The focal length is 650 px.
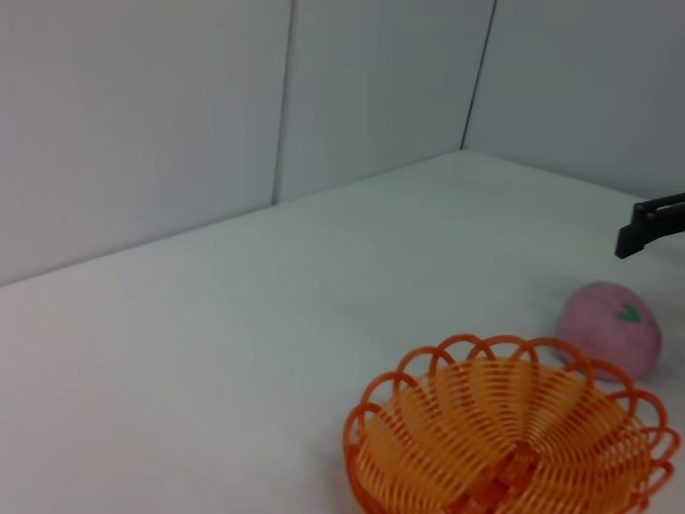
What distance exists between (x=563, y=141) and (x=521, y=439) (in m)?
0.57

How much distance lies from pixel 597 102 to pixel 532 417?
0.55 m

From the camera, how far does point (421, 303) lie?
46.3cm

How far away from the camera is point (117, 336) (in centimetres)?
37.9

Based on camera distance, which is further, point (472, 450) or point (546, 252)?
point (546, 252)

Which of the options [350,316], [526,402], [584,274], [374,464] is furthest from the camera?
[584,274]

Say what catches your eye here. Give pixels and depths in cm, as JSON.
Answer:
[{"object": "peach", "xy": [612, 329], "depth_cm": 39.0}, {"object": "basket", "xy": [512, 439], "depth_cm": 33.1}]

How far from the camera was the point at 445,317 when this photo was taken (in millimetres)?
450

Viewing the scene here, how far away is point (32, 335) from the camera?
37.0 centimetres

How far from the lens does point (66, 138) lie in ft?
1.34

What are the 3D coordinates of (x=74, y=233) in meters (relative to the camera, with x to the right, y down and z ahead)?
(-0.174, -0.018, 0.439)

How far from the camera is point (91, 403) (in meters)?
0.32

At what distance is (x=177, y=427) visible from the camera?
0.32 metres

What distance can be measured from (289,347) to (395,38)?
1.267 feet

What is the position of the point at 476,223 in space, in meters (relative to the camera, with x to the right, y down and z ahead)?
(0.136, -0.036, 0.627)

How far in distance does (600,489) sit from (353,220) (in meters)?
0.34

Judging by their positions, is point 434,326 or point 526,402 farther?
point 434,326

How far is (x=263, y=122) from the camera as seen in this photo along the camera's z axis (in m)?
0.54
